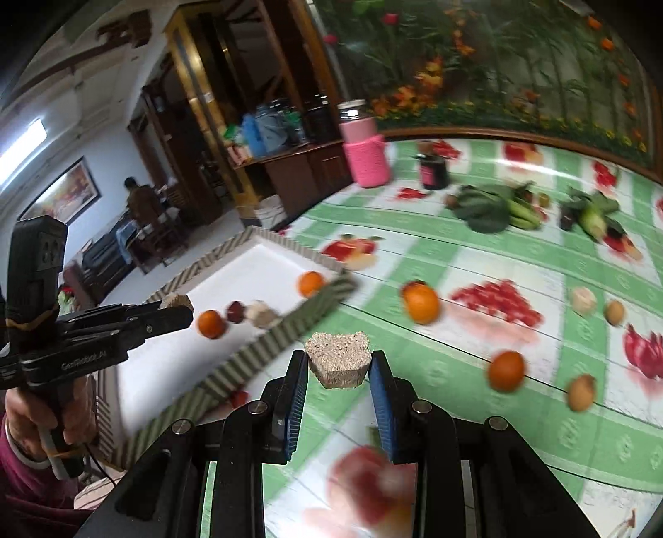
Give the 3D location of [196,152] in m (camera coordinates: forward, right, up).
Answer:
(3.193, -2.195, 2.257)

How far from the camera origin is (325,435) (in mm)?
168

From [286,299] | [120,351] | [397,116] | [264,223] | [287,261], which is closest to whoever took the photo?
[120,351]

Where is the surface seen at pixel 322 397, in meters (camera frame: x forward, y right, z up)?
(0.193, -0.009, -0.083)

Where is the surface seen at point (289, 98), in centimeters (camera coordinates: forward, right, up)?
(133.6, -29.9, 132.6)

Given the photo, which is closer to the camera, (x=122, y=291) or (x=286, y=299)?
(x=286, y=299)

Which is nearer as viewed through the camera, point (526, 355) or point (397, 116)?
point (526, 355)

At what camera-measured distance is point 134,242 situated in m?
2.72

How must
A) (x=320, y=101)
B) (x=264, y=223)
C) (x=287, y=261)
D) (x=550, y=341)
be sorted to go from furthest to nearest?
(x=264, y=223) > (x=320, y=101) > (x=287, y=261) > (x=550, y=341)

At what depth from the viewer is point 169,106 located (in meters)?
2.31

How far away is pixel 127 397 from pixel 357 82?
1.61 metres

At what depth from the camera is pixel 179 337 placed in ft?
0.95

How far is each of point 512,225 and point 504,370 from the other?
0.24 metres

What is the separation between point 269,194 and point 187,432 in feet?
7.51

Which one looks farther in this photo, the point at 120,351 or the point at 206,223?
the point at 206,223

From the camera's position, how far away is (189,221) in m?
3.45

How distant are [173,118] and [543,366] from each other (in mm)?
4223

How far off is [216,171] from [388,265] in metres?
4.55

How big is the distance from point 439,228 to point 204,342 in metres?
0.34

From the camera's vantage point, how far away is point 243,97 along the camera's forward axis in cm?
157.8

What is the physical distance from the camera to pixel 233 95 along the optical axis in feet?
5.01

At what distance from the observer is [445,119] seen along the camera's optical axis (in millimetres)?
950

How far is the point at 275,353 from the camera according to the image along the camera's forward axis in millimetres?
231
